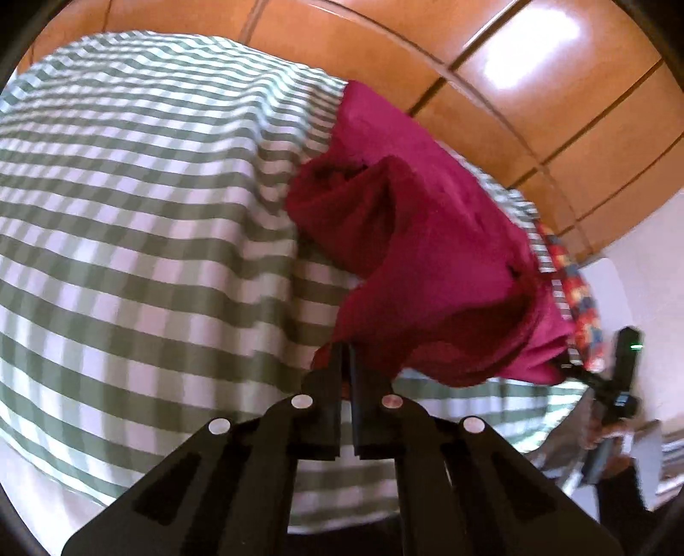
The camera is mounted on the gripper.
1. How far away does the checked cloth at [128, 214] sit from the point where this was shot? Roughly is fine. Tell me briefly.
Approximately 118 mm.
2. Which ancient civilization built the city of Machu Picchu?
Machu Picchu was built by the Inca civilization.
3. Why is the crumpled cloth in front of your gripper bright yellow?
It isn't yellow; it's dark red.
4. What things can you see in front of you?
I can see a crumpled dark red cloth, a green and white checked cloth, brown tiles, my black gripper, and another black device held by a hand.
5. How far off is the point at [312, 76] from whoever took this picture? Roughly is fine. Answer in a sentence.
The camera is 313 mm from the point at [312, 76].
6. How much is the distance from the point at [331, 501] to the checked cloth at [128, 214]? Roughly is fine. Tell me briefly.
Looks like 199 mm.
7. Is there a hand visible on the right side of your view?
Yes, holding a black device.
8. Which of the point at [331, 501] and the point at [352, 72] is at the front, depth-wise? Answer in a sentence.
The closer one is the point at [331, 501].
